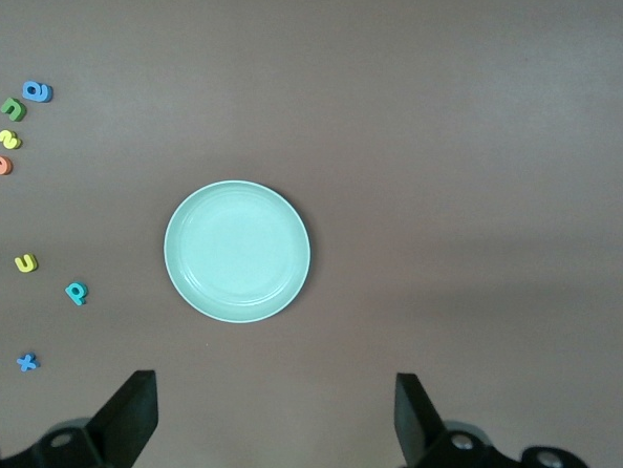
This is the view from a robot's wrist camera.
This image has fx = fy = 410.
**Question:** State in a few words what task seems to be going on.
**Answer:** Possibly sorting or picking up small colourful letters

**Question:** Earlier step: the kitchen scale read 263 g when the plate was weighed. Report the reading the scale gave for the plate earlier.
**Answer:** 263 g

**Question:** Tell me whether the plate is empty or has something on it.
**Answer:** The plate is empty.

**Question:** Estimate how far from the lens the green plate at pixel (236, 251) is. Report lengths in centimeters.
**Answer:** 56.6 centimetres

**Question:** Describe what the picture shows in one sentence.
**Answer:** A round turquoise plate sits on a plain grey-brown surface with several small colourful letter-shaped pieces to its left and two dark gripper fingers at the bottom edge.

